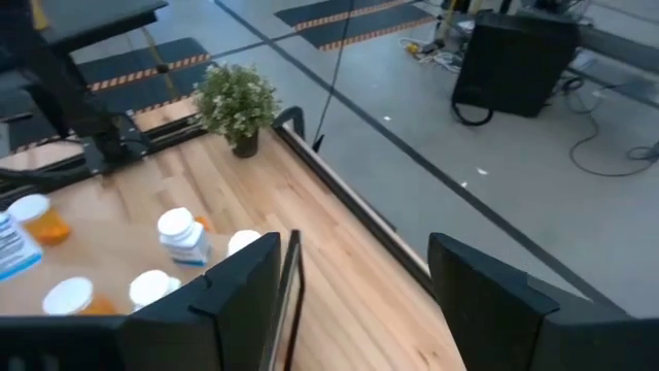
The end effector reaches the white cap near (69, 297) with its fingertips after moving 0.287m to the left, 0.180m down and 0.194m forward.
To center on the bottle near (181, 231), the arm must translate left.
Along the gripper's pointing direction, the bottle near (181, 231) lies ahead of the fingertips by 0.258m.
